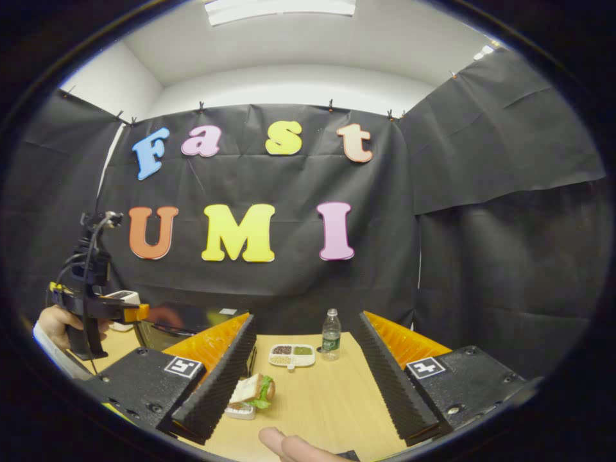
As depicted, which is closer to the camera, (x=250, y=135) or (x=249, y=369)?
(x=249, y=369)

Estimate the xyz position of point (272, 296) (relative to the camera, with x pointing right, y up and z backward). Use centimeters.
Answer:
(-16.5, -34.4, -90.6)

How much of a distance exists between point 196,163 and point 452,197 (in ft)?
4.17

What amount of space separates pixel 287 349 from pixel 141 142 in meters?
1.48

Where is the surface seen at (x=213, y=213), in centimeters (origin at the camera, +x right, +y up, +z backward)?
(-45.9, 9.7, -93.2)

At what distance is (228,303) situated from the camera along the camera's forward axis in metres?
0.87

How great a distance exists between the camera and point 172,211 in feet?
2.92

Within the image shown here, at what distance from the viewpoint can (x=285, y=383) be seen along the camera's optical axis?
1.428 feet

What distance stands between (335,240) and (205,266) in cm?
64.4

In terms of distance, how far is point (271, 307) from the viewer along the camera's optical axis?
89.9 centimetres

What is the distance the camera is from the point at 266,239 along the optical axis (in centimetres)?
95.2

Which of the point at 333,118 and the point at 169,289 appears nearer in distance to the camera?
the point at 169,289

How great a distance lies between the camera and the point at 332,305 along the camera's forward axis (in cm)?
93.6

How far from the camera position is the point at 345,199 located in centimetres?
100.4

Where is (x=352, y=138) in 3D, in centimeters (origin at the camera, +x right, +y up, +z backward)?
(25.7, 59.9, -104.8)

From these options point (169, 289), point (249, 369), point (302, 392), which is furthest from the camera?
point (169, 289)

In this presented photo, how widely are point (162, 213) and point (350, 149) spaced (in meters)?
1.08

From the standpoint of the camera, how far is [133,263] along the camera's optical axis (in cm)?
82.0

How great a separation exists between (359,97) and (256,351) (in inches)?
68.63

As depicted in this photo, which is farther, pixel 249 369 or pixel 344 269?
pixel 344 269

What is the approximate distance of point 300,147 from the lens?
40.23 inches

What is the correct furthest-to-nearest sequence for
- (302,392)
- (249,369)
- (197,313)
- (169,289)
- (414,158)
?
(414,158) → (169,289) → (197,313) → (249,369) → (302,392)

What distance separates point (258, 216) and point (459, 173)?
0.96m
